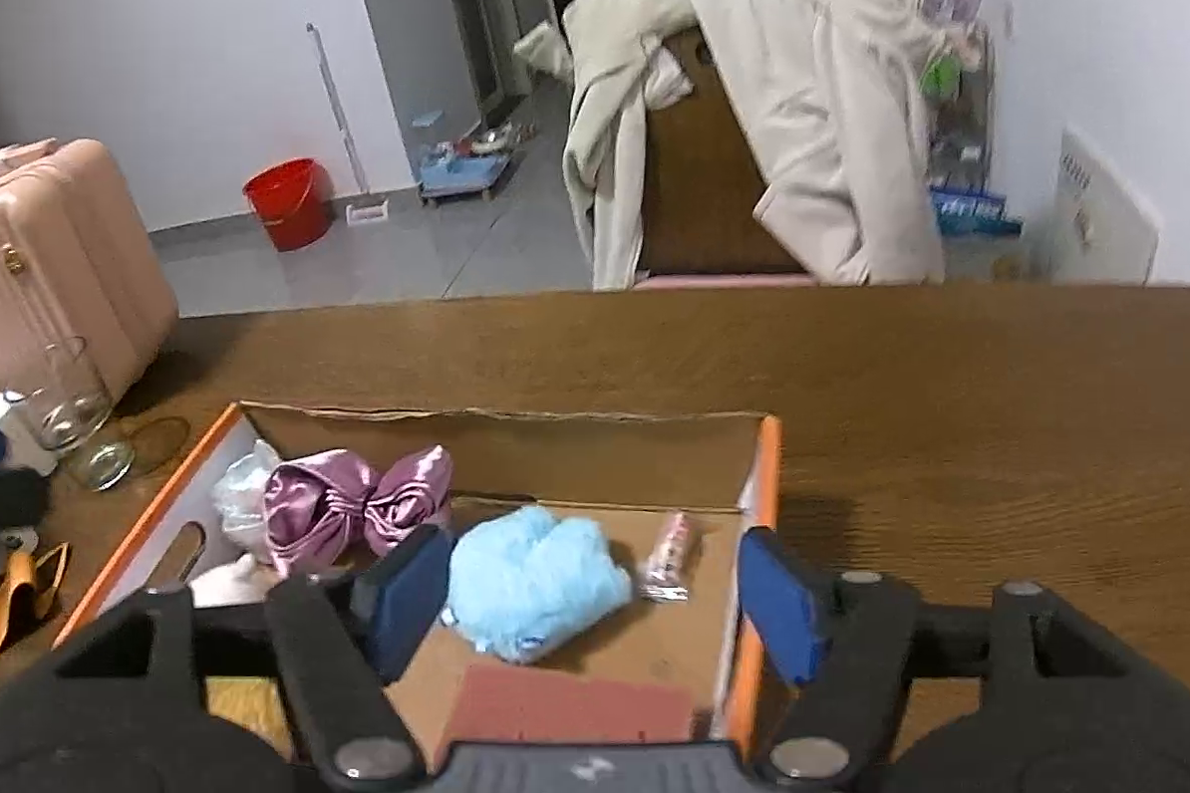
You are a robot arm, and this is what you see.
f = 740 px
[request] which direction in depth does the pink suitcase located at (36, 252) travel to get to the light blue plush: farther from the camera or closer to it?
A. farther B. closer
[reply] B. closer
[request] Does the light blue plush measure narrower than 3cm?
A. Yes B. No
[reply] B. No
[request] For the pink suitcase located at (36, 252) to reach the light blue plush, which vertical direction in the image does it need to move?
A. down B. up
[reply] A. down
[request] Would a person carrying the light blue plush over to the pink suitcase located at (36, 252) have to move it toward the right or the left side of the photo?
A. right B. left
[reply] B. left
